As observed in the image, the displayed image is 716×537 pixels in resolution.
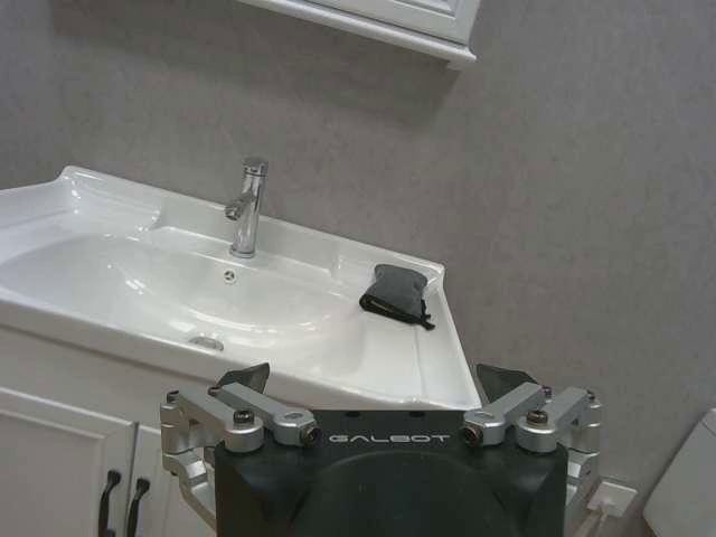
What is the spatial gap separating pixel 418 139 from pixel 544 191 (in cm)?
26.6

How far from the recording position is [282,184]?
0.879 m

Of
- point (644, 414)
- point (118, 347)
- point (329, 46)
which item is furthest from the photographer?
point (644, 414)

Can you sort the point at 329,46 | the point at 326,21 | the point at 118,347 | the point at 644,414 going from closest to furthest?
the point at 118,347 < the point at 326,21 < the point at 329,46 < the point at 644,414

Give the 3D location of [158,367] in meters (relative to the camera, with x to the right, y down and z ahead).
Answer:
(-0.215, 0.108, 0.487)

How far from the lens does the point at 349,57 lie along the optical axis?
0.795 m

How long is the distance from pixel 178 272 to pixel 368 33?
531mm

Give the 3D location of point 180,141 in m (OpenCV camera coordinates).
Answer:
(-0.339, -0.258, 0.868)

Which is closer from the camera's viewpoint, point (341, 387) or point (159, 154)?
point (341, 387)

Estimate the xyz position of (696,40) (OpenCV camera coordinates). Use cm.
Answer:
(59.7, -39.7, 74.5)

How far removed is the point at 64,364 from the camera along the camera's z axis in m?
0.496

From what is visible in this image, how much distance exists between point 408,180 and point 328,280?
0.826 ft

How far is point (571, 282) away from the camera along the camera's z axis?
0.894 meters

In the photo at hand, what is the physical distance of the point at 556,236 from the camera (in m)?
0.871

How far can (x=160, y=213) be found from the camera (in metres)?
0.881

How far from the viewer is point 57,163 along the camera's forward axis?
0.902 meters

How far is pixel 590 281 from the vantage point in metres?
0.889

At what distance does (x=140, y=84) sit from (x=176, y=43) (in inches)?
4.23

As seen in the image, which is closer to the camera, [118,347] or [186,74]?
[118,347]

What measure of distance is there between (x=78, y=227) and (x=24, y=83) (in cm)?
33.0

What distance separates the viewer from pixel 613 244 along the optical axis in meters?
0.860

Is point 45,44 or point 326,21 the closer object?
point 326,21

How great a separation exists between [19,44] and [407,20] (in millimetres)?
741
